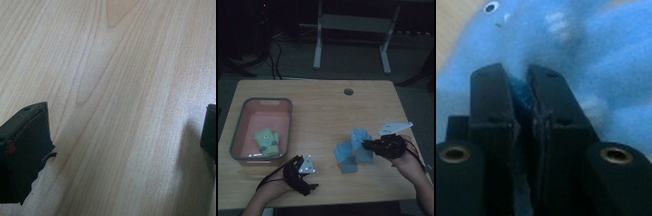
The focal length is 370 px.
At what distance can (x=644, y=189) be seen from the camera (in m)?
0.07

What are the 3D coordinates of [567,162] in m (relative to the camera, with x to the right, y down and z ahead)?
(0.004, 0.011, 0.079)

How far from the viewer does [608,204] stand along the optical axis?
0.07m

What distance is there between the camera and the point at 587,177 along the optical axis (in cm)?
7.3

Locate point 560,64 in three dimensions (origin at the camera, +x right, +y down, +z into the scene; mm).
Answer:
(4, -12, 103)

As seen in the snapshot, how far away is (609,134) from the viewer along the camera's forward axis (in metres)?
0.11

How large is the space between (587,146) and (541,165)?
11mm

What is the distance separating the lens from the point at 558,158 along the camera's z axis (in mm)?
79

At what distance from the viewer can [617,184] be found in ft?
0.22

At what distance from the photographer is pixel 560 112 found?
8.1 centimetres

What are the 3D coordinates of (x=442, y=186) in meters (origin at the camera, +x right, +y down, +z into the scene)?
(-0.017, 0.013, 0.061)

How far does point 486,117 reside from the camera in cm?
7.6

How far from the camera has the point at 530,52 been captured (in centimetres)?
10.0
